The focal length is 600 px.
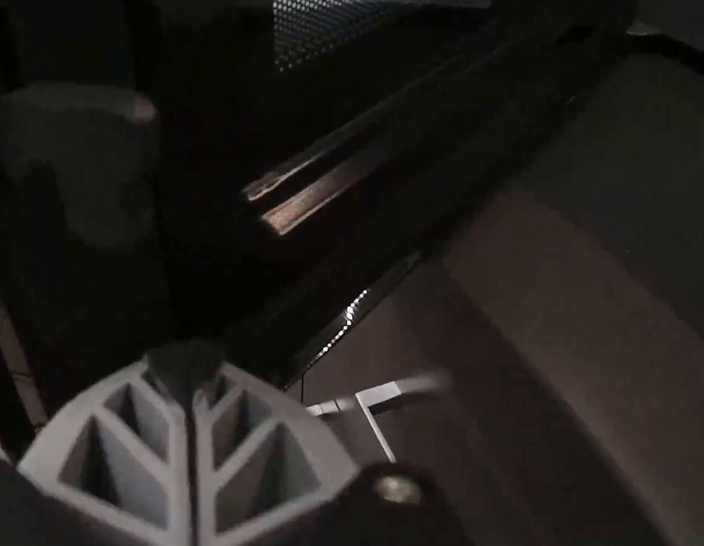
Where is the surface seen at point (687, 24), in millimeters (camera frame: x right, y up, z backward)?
(207, 144, -362)

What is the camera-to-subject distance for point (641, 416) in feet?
0.574

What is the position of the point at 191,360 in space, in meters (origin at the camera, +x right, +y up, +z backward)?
(-0.028, -0.017, -0.108)

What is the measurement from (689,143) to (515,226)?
119mm

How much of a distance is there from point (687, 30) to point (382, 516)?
1.282 feet

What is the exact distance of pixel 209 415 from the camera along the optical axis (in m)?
0.095

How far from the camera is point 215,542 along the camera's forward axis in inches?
2.79

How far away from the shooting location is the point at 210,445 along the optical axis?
90 mm

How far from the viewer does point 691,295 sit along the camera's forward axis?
0.214 m

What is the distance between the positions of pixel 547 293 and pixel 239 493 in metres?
0.154

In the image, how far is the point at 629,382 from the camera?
0.185 metres

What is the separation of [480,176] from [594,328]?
80mm

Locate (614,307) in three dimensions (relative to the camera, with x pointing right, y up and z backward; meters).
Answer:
(0.085, -0.011, -0.208)

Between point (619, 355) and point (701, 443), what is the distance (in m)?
0.034

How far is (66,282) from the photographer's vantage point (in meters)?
0.106

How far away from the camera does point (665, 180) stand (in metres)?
0.269

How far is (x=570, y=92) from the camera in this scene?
31.6 cm
